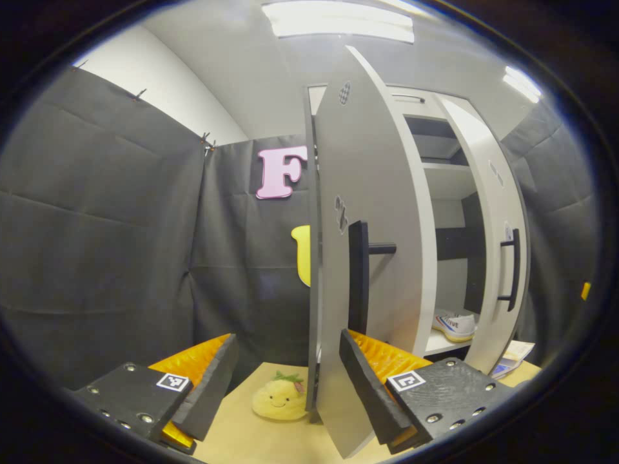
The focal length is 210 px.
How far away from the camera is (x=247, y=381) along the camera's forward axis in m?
0.68

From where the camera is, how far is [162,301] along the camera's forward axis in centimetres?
73.6

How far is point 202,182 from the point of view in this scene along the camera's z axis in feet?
3.81

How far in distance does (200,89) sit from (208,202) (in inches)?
71.57

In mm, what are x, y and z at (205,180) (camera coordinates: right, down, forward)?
(-659, -383, 1161)

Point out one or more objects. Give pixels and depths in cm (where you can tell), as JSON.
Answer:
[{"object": "yellow plush toy", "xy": [278, 399]}, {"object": "white shoe", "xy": [457, 326]}, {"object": "bottom shelf", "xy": [438, 346], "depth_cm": 37.8}]

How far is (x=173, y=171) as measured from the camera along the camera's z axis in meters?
0.93

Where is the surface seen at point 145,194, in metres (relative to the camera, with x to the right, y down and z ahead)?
(-0.768, -0.210, 0.733)

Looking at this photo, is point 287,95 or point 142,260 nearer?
point 142,260

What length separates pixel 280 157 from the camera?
1157mm

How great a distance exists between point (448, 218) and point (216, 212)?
1.14 meters

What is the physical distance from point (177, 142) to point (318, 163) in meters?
1.04

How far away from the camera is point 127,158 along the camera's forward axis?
0.60 m

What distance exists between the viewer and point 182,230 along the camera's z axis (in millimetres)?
964

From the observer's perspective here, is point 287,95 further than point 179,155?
Yes

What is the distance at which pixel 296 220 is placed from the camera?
1035mm

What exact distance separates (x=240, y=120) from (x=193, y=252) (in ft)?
8.61
